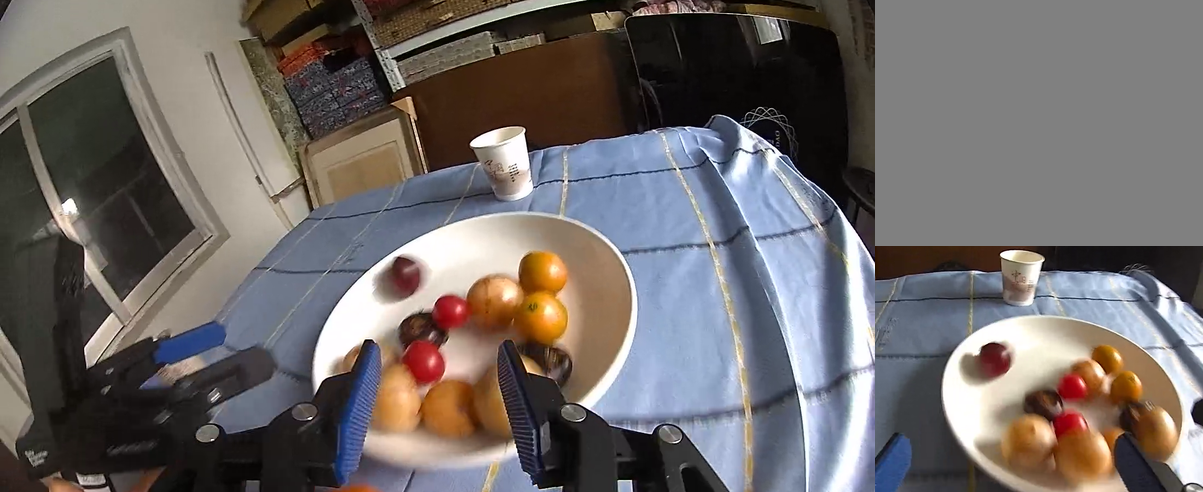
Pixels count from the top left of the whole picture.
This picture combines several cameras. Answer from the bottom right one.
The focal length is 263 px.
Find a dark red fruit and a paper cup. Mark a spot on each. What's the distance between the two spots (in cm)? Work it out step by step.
Dark red fruit: at (994, 359), depth ≈ 27.8 cm
Paper cup: at (1021, 278), depth ≈ 41.5 cm
Difference across the image ≈ 14.0 cm
Depth difference = 41.5 - 27.8 = 13.7 cm
Distance = √(difference across the image² + depth difference²) = √(14.0² + 13.7²) = 19.6 cm
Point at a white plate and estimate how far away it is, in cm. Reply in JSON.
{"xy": [973, 425], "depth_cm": 23.8}
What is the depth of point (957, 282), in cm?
50.3
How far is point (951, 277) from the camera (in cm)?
51.6
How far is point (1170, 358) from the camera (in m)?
0.369
